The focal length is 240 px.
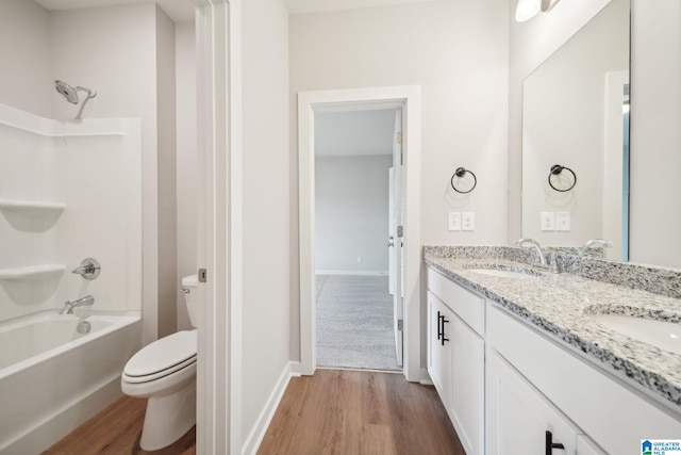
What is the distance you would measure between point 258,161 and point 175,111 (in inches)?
50.9

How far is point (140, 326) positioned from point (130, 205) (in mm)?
892

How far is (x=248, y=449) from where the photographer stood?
43.9 inches

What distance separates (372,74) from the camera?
174cm

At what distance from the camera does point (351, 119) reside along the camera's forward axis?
11.3 ft

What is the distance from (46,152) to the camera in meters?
1.75

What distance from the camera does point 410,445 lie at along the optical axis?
121 cm

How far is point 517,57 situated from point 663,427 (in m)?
2.01

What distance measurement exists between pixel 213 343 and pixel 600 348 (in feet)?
3.71

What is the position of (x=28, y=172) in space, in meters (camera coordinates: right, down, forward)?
(-2.20, -0.39, 1.67)

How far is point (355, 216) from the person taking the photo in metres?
5.27

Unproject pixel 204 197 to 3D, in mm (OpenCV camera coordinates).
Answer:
(-549, -121, 960)

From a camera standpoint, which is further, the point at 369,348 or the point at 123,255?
the point at 369,348

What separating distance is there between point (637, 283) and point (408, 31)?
1922mm

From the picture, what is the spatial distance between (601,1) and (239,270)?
1.99 metres

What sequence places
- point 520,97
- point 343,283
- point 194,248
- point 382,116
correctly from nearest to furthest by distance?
point 520,97 < point 194,248 < point 382,116 < point 343,283

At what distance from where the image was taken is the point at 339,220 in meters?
5.32

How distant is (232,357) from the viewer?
38.2 inches

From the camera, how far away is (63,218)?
1775mm

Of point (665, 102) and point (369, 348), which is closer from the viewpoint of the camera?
point (665, 102)

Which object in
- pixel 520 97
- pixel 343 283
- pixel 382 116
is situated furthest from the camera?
pixel 343 283

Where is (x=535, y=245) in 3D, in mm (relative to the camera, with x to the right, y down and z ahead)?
(1054, 98, 1281)

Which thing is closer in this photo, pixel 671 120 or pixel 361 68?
pixel 671 120
